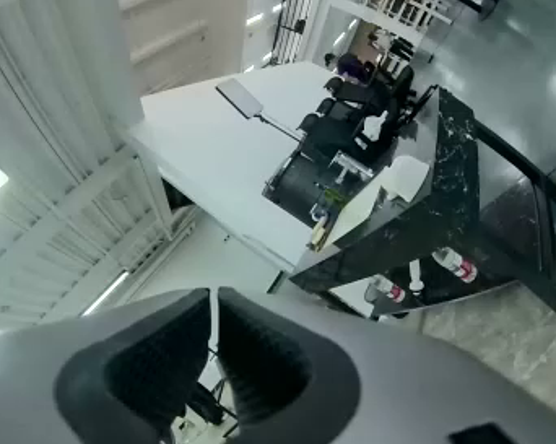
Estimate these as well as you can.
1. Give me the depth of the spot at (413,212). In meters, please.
The spot at (413,212) is at a depth of 0.62 meters.
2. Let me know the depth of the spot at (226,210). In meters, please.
The distance from the camera to the spot at (226,210) is 2.28 meters.
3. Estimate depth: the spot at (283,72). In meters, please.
The camera is separated from the spot at (283,72) by 4.24 meters.
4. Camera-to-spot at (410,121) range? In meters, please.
The camera sees the spot at (410,121) at a depth of 2.74 meters.
